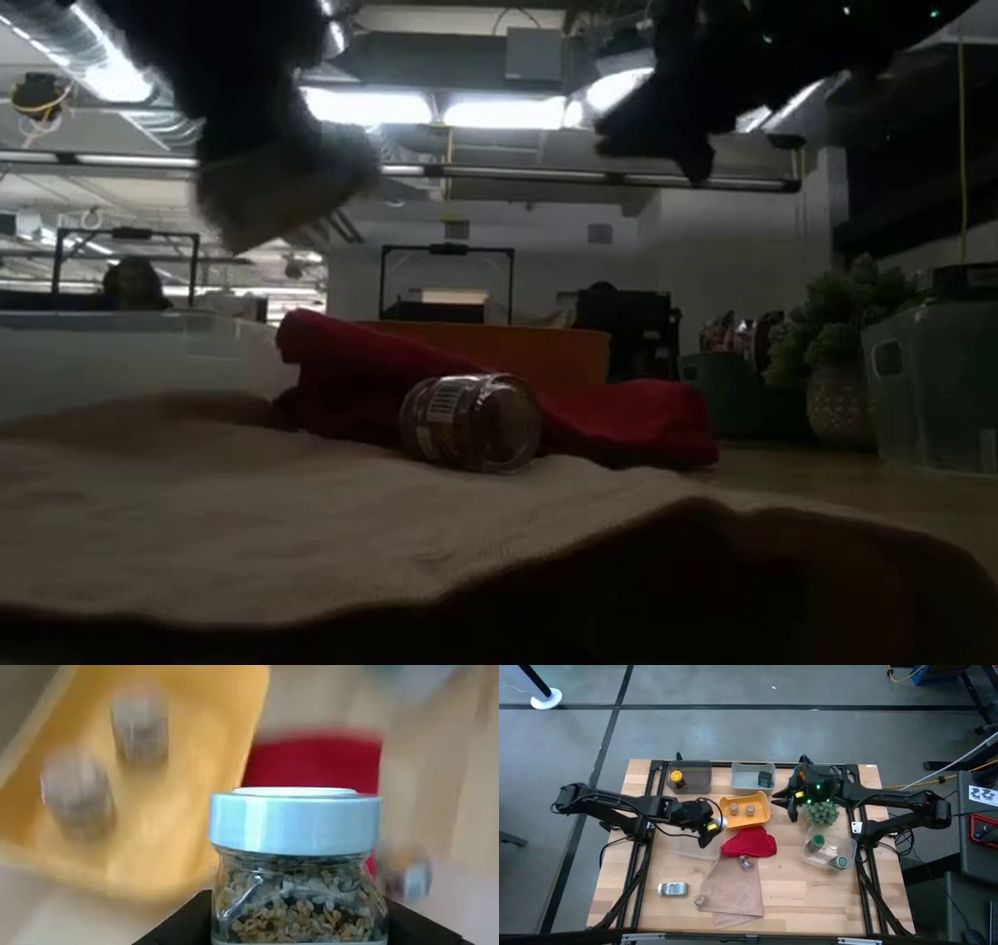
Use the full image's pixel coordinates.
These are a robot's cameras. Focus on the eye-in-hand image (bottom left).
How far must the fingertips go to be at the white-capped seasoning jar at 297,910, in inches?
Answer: approx. 1.4 in
